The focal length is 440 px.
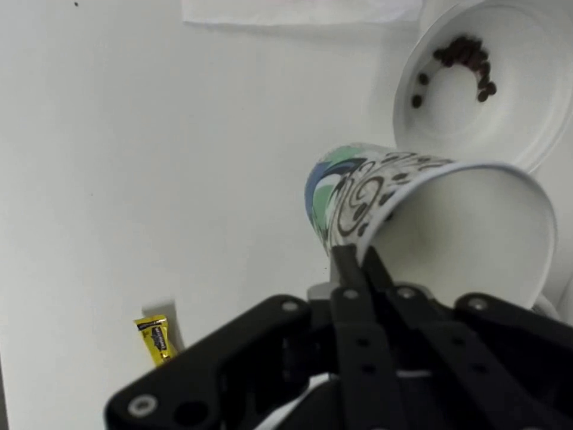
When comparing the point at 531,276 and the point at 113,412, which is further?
the point at 531,276

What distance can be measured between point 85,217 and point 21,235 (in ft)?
0.180

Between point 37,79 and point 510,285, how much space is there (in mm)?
325

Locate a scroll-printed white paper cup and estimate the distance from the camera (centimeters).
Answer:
(430, 221), 22.6 centimeters

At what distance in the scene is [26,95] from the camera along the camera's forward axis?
1.027 feet

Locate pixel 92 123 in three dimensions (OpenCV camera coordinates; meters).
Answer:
(-0.147, -0.069, 0.328)

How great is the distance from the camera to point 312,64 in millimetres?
345

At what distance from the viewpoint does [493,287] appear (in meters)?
0.199

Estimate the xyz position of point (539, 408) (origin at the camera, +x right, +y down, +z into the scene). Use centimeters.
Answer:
(4.4, 3.3, 7.6)

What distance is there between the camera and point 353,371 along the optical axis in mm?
88

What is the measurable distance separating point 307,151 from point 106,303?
0.740 feet

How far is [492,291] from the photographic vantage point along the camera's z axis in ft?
0.654

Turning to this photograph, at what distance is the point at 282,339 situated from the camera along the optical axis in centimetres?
11.1

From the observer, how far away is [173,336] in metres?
0.421

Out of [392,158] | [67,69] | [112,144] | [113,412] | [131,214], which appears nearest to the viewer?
[113,412]

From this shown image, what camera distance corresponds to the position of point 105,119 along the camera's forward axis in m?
0.329

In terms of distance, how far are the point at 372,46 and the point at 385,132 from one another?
73mm

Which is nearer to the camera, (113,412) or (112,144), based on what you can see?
(113,412)
